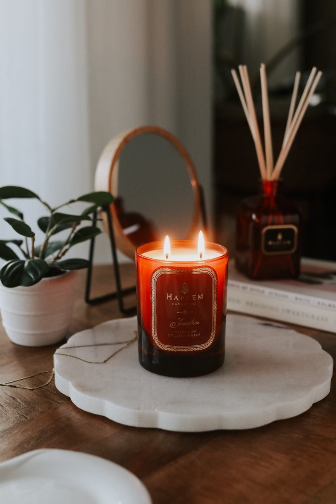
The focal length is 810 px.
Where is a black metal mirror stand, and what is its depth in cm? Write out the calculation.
Position in the image: (116, 271)
Endpoints: (101, 208), (121, 312)
Span in pixels = √((121 - 101)² + (312 - 208)²) = 106 px
Real span ≈ 12.3 cm
Depth = focal length · real span / span in pixels = 810 · 12.3 / 106 = 94.0 cm
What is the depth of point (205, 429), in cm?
68.0
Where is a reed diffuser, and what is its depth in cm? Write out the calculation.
Position in the image: (270, 206)
Endpoints: (264, 65), (266, 278)
Span in pixels = √((266 - 264)² + (278 - 65)²) = 213 px
Real span ≈ 24.4 cm
Depth = focal length · real span / span in pixels = 810 · 24.4 / 213 = 92.8 cm
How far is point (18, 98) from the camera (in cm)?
131.4
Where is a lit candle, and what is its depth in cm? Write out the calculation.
Position in the image: (182, 305)
Endpoints: (181, 375), (182, 240)
Span in pixels = √((182 - 181)² + (375 - 240)²) = 135 px
Real span ≈ 12.2 cm
Depth = focal length · real span / span in pixels = 810 · 12.2 / 135 = 73.2 cm
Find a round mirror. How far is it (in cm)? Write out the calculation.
Position in the image: (149, 188)
Endpoints: (135, 129), (161, 239)
Span in pixels = √((161 - 135)² + (239 - 129)²) = 113 px
Real span ≈ 14.4 cm
Depth = focal length · real span / span in pixels = 810 · 14.4 / 113 = 103.2 cm
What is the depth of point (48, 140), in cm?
138.0
